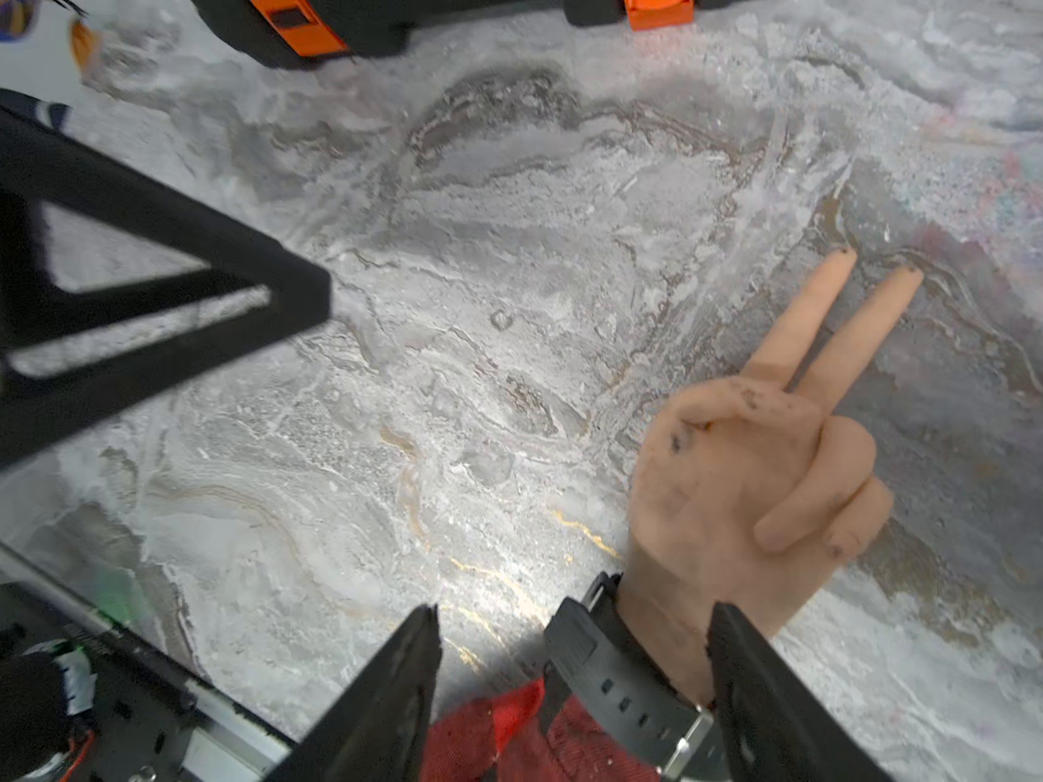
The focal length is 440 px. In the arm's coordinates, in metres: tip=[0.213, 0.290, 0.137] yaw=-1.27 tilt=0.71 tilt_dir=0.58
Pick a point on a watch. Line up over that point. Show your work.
Watch: at (669, 731)
Where the gripper would land: (639, 548)
Offset right in the picture ≈ 0.015 m
Offset up in the picture ≈ -0.042 m
Picture right, in the arm's axes = (cos(yaw), sin(yaw)) = (cos(-1.27), sin(-1.27)) = (0.296, -0.955)
Picture up, in the arm's axes = (-sin(yaw), cos(yaw)) = (0.955, 0.296)
Move = offset right · picture right + offset up · picture up = 0.015 · (0.296, -0.955) + (-0.042) · (0.955, 0.296) = (-0.036, -0.027) m
Target = tip + move = (0.213, 0.290) + (-0.036, -0.027) = (0.177, 0.263) m
Distance to move = √((-0.036)² + (-0.027)²) = 0.045 m
Lined up before moving (within 0.02 m)? 0.045 ≥ 0.02, so no
